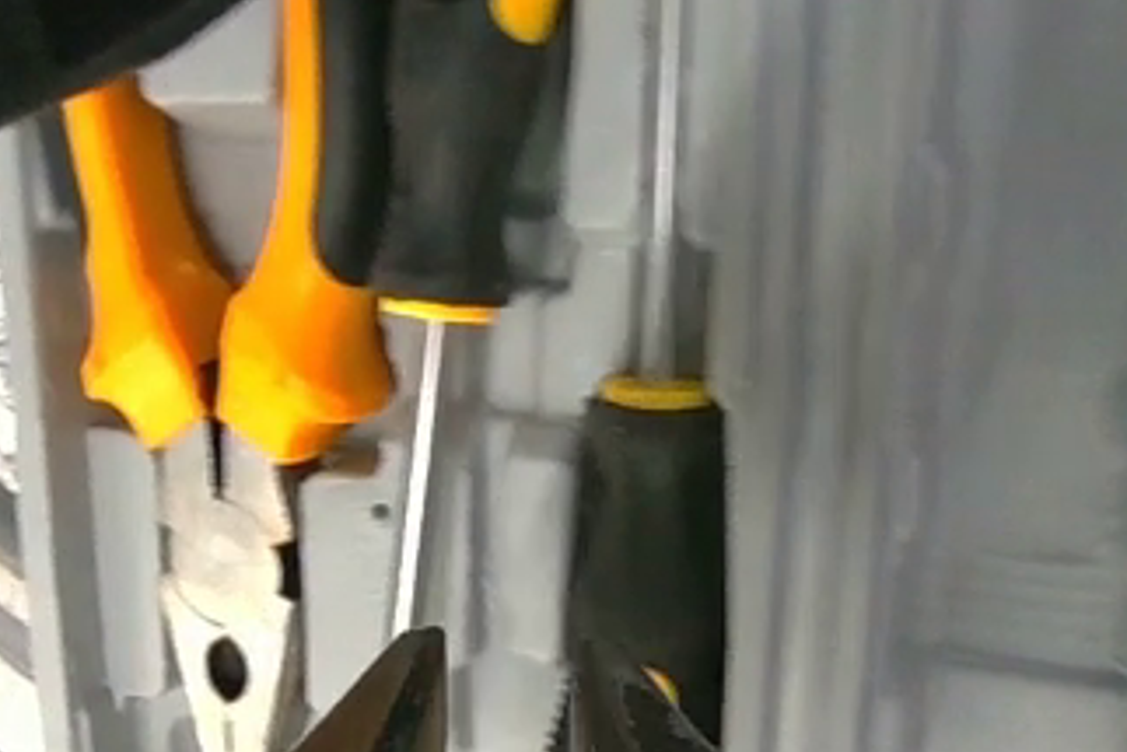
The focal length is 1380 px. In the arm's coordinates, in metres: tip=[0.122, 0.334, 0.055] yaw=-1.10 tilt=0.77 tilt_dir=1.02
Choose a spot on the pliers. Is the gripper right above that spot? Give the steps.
Pliers: pixel (239, 382)
Spot straight below the gripper: (604, 597)
Error right in the picture ≈ -0.054 m
Error up in the picture ≈ 0.024 m
Picture right, in the arm's axes = (cos(yaw), sin(yaw)) = (cos(-1.10), sin(-1.10)) = (0.454, -0.891)
Picture up, in the arm's axes = (-sin(yaw), cos(yaw)) = (0.891, 0.454)
Move = error right * picture right + error up * picture up = -0.054 * (0.454, -0.891) + 0.024 * (0.891, 0.454) = (-0.003, 0.059) m
Target = tip + move = (0.122, 0.334) + (-0.003, 0.059) = (0.119, 0.393) m
Distance to move = sqrt((-0.003)^2 + 0.059^2) = 0.059 m
Lined up (within 0.02 m)? 0.059 >= 0.02, so no
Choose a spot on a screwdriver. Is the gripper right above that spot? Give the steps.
Screwdriver: pixel (652, 445)
Spot straight below the gripper: (604, 597)
Error right in the picture ≈ 0.006 m
Error up in the picture ≈ 0.020 m
Picture right, in the arm's axes = (cos(yaw), sin(yaw)) = (cos(-1.10), sin(-1.10)) = (0.454, -0.891)
Picture up, in the arm's axes = (-sin(yaw), cos(yaw)) = (0.891, 0.454)
Move = error right * picture right + error up * picture up = 0.006 * (0.454, -0.891) + 0.020 * (0.891, 0.454) = (0.021, 0.004) m
Target = tip + move = (0.122, 0.334) + (0.021, 0.004) = (0.143, 0.338) m
Distance to move = sqrt(0.021^2 + 0.004^2) = 0.021 m
Lined up (within 0.02 m)? 0.021 >= 0.02, so no
